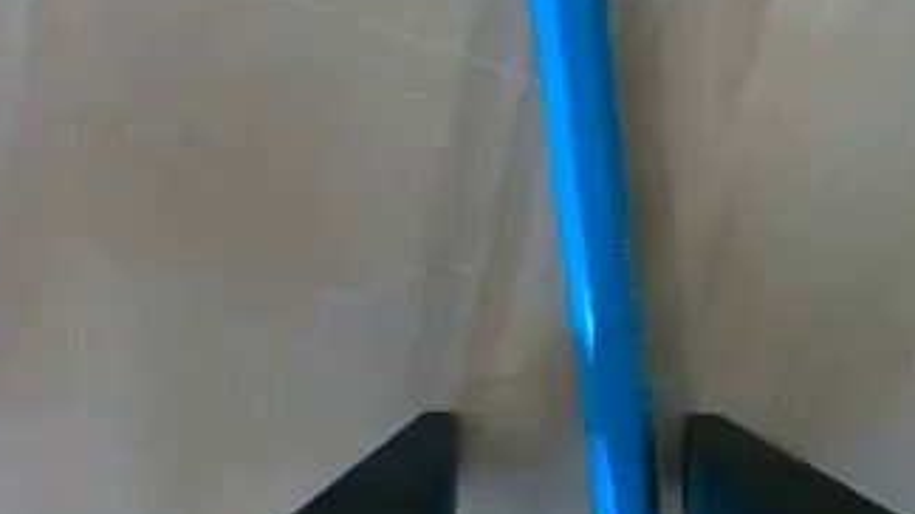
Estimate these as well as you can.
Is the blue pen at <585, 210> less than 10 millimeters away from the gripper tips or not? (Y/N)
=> N
